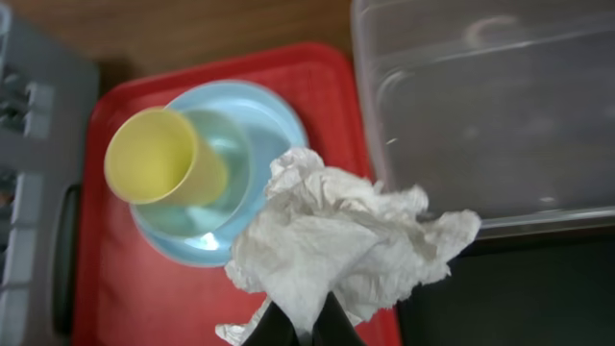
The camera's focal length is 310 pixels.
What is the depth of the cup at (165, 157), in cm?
24.0
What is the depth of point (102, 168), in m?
0.34
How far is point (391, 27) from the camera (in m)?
0.25
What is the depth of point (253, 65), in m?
0.34
